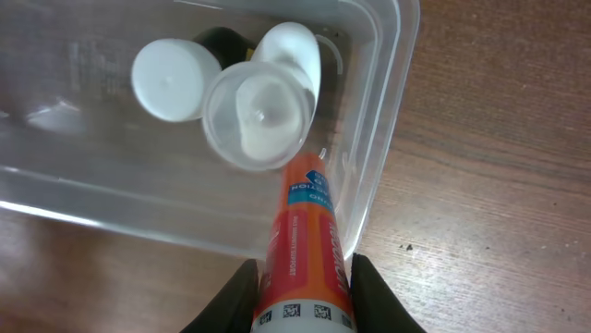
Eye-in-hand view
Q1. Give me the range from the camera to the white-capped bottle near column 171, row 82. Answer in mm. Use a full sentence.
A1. The distance from the camera to the white-capped bottle near column 171, row 82 is 108mm.

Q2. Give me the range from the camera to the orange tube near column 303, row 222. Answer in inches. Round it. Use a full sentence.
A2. The distance between the lens and the orange tube near column 303, row 222 is 4in.

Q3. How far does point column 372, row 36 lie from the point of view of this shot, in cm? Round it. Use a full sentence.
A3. The estimated depth of point column 372, row 36 from the camera is 20cm.

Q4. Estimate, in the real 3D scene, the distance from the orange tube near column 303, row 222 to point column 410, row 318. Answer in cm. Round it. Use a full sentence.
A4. The orange tube near column 303, row 222 and point column 410, row 318 are 4cm apart.

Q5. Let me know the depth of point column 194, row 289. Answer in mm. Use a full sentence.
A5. Seen from the camera, point column 194, row 289 lies at a depth of 279mm.

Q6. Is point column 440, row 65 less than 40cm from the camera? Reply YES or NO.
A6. YES

